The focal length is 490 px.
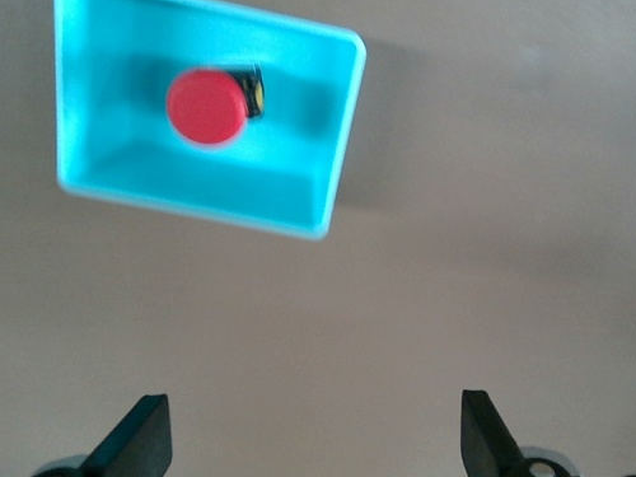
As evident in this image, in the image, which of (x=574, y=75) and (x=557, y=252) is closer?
(x=574, y=75)

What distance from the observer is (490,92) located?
0.979ft

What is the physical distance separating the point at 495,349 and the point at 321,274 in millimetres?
154

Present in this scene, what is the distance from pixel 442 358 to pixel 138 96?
293mm

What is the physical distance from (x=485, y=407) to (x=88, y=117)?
0.245 m

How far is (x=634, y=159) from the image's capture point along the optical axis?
313 millimetres

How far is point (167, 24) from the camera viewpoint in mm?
291

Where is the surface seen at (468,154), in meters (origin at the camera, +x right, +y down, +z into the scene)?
(0.100, -0.055, 0.317)

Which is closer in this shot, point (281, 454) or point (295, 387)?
point (295, 387)

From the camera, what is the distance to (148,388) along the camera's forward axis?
0.420 m

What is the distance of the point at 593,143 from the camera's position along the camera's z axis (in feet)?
1.016

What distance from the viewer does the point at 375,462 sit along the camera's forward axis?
44.9 centimetres

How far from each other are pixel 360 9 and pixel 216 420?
0.344m

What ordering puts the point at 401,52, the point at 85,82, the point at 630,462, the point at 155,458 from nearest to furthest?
the point at 155,458 → the point at 85,82 → the point at 401,52 → the point at 630,462

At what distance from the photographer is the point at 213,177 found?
30.5 cm

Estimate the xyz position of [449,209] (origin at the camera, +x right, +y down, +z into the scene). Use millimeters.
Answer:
(91, -20, 336)

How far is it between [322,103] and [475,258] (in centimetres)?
15.6

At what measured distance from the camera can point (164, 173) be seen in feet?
0.976

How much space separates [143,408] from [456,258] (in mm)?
259

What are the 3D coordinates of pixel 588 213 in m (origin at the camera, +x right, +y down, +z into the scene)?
(0.189, -0.018, 0.332)

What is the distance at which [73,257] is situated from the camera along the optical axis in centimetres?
36.6

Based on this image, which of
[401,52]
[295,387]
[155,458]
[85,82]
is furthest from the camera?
[295,387]
